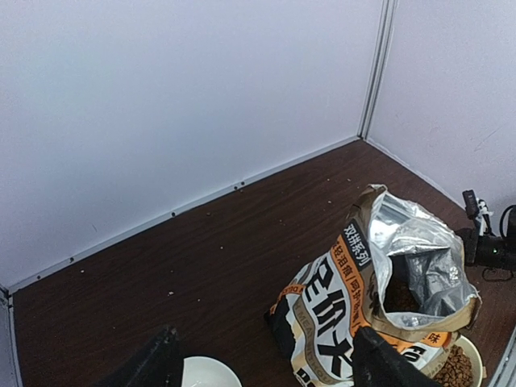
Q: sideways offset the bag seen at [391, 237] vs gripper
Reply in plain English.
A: 13.5 cm to the right to line up with the bag seen at [391, 237].
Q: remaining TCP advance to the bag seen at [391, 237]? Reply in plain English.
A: The bag seen at [391, 237]: 17.0 cm.
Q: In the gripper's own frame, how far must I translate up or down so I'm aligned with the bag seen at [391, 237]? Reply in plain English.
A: The TCP, moving up or down in the gripper's own frame to center on the bag seen at [391, 237], needs to go 6.0 cm down.
